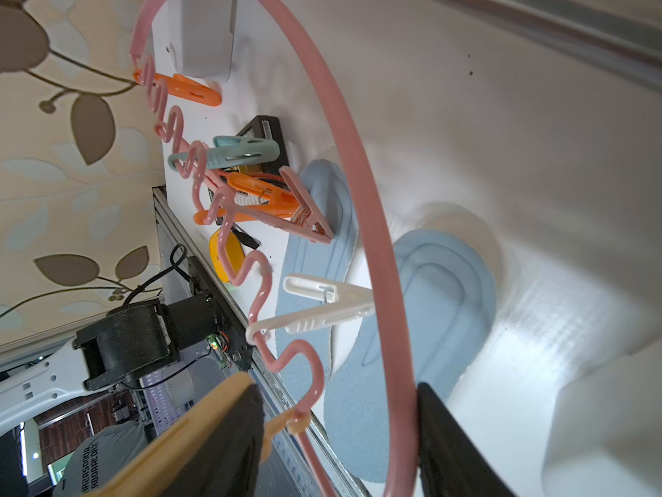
> Which lies at a shorter distance from the camera: the surface at (558, 191) or the surface at (143, 131)?
The surface at (558, 191).
> Distance of the surface at (34, 49) from camera < 20 cm? Return a boolean.
False
> distance camera the surface at (412, 181)
I need it in cm.
Approximately 15.5 cm.
> Estimate the distance that separates the surface at (465, 45) and the surface at (34, 49). I need it in cm.
Approximately 58.7 cm.
> Depth-wise, which is further back, the surface at (465, 45) or the surface at (556, 47)?
The surface at (465, 45).
> distance camera the surface at (570, 269)
I need it in cm.
Approximately 11.4 cm.
> Give an estimate of the distance between the surface at (143, 131) and the surface at (556, 47). I need it in cm.
Approximately 64.2 cm.
